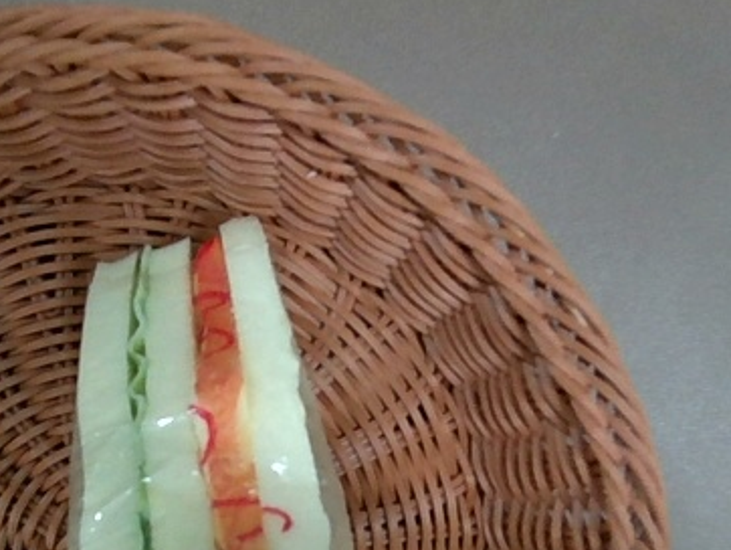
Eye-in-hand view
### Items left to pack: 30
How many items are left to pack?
There are 30 items left to pack.

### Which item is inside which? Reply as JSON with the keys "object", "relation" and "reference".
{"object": "sandwich", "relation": "in", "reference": "basket"}

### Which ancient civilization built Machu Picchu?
The Inca

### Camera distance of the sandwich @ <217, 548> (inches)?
5.7 inches.

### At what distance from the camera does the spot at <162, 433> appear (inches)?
6.3 inches.

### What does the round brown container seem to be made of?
It seems to be made of woven wicker or a wicker-like material.

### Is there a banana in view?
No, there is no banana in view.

